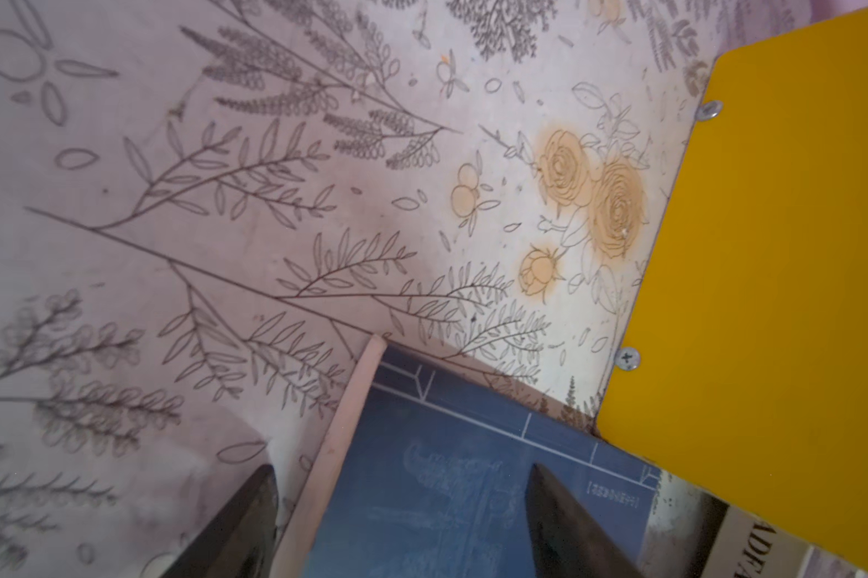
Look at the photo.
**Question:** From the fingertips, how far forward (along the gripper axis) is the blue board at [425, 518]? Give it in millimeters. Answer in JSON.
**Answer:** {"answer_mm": 6}

